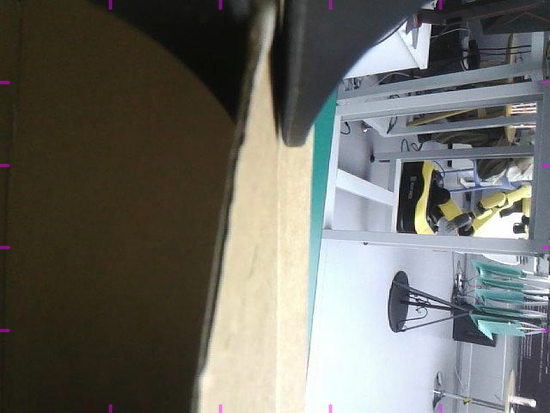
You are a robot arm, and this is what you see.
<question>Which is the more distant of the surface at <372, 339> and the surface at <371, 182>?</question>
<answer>the surface at <372, 339></answer>
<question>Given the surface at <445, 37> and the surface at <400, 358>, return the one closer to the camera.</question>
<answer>the surface at <445, 37></answer>
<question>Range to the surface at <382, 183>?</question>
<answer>3.13 m</answer>
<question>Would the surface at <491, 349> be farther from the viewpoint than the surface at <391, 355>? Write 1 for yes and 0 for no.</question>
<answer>1</answer>
